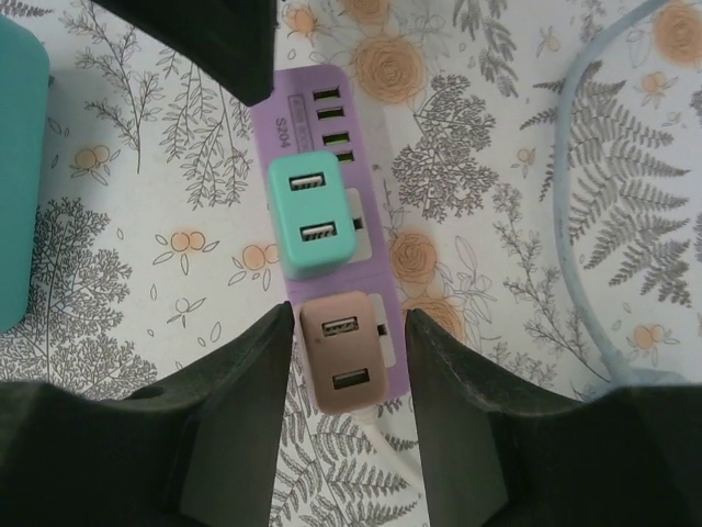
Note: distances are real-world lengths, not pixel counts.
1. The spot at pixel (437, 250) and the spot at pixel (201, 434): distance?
Around 18.7 centimetres.
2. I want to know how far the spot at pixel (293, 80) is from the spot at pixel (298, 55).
Around 4.4 centimetres.
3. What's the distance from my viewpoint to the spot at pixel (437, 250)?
Around 23.4 centimetres.
